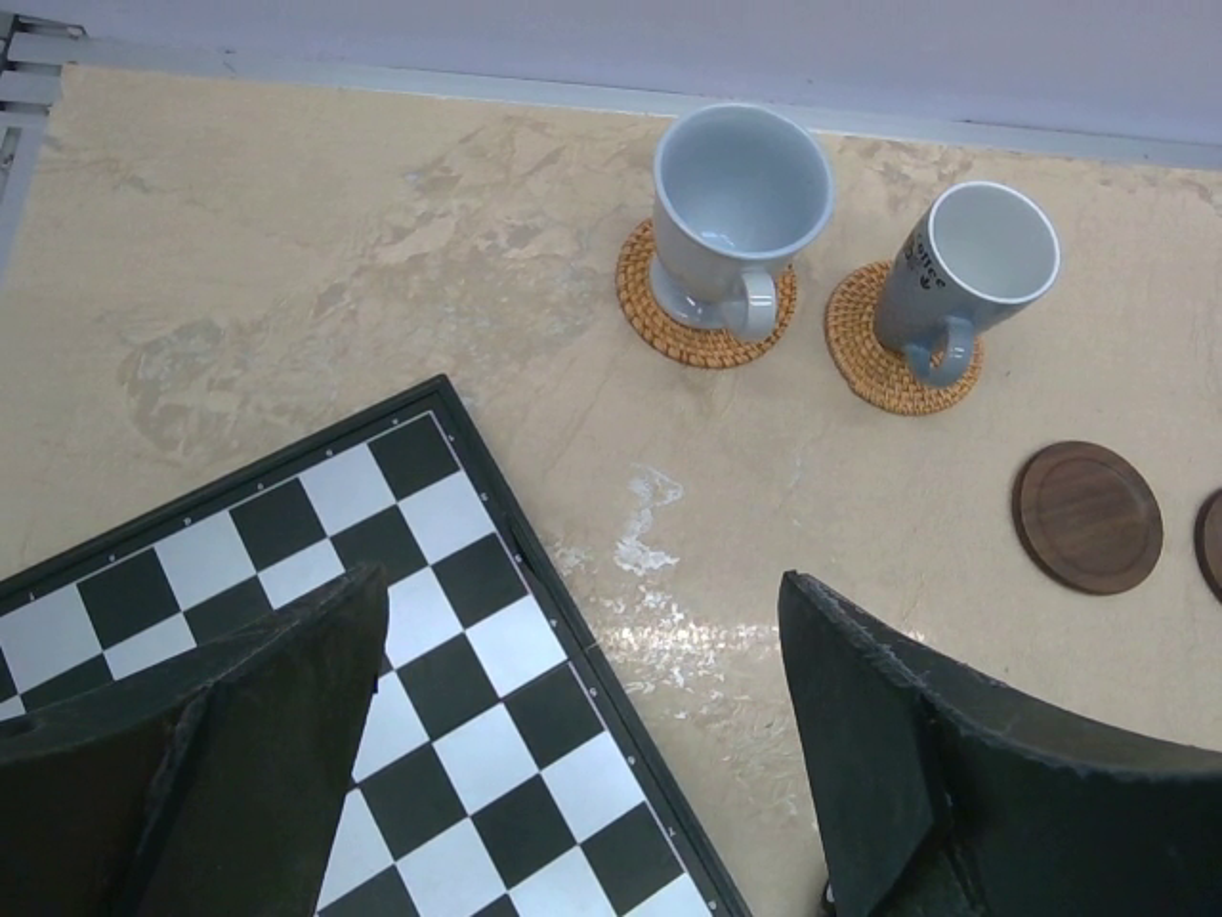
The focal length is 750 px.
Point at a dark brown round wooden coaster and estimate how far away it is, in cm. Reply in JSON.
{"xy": [1089, 520], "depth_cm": 42.1}
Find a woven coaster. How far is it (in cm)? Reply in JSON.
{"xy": [701, 348], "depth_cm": 42.5}
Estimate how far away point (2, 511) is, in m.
0.36
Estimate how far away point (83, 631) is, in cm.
33.0
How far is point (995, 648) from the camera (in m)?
0.40
